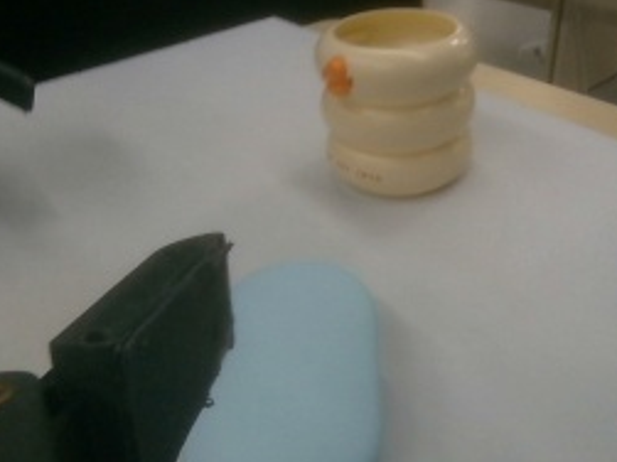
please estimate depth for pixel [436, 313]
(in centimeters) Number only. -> 26.9
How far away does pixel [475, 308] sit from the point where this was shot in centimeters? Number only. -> 26.7
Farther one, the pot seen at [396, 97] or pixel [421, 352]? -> pot seen at [396, 97]
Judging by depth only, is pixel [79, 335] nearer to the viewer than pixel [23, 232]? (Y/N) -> Y
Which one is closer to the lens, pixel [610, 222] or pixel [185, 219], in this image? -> pixel [610, 222]
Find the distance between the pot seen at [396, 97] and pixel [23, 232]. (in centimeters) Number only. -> 25.8
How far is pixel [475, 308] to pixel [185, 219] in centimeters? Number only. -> 19.8
